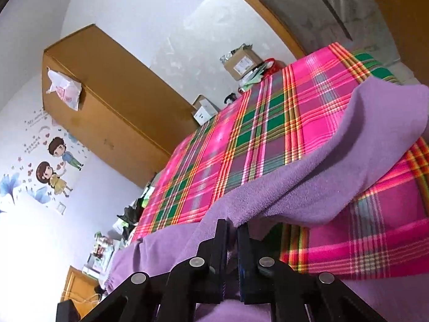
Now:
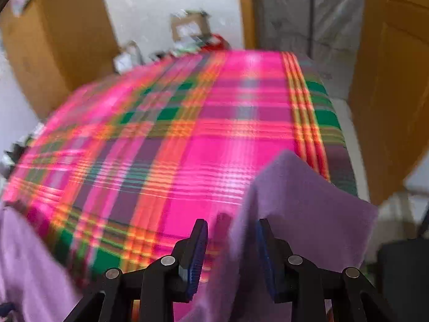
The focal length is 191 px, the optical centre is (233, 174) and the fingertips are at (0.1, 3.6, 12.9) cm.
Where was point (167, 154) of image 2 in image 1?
[288, 144]
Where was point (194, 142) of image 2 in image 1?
[305, 128]
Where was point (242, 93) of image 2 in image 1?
[318, 86]
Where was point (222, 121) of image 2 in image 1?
[317, 108]
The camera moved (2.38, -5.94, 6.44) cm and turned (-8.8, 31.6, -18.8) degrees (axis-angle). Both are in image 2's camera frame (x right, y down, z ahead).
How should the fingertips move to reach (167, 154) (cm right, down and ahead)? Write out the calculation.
Match in image 1: (288, 144)
Lens distortion: small
Without the rotation = (288, 144) rotated by (8.8, -31.6, 18.8) degrees = (194, 116)
Shift in y = 116 − 154 = -38 px
Pixels from centre = 116 − 174 = -58 px
Depth = (focal length × move down − pixels from centre × move ahead) ÷ shift = (191 × (-5.94) − (-58) × 6.44) ÷ (-38) = (-1134.54 − (-373.52)) ÷ (-38) = -761.02 ÷ (-38) = 20.0 cm
Right of the camera ≈ -7.3 cm
Down from the camera ≈ -2.2 cm
From the fingertips = (right, down, depth) − fingertips = (-7.3, -2.2, 20.0) − (0.1, 3.6, 12.9) = (-7.4, -5.8, 7.1) cm
Between the fingers? no
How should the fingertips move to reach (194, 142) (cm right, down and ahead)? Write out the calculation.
Match in image 1: (305, 128)
Lens distortion: small
Without the rotation = (305, 128) rotated by (8.8, -31.6, 18.8) degrees = (214, 108)
Shift in y = 108 − 142 = -34 px
Pixels from centre = 108 − 174 = -66 px
Depth = (focal length × move down − pixels from centre × move ahead) ÷ shift = (191 × (-5.94) − (-66) × 6.44) ÷ (-34) = (-1134.54 − (-425.04)) ÷ (-34) = -709.5 ÷ (-34) = 20.9 cm
Right of the camera = (x − centre x) × depth ÷ focal length = (194 − 233) × 20.9 ÷ 191 = -4.3 cm
Down from the camera = (y − centre y) × depth ÷ focal length = (142 − 174) × 20.9 ÷ 191 = -3.5 cm
From the fingertips = (right, down, depth) − fingertips = (-4.3, -3.5, 20.9) − (0.1, 3.6, 12.9) = (-4.4, -7.1, 8.0) cm
Between the fingers? no
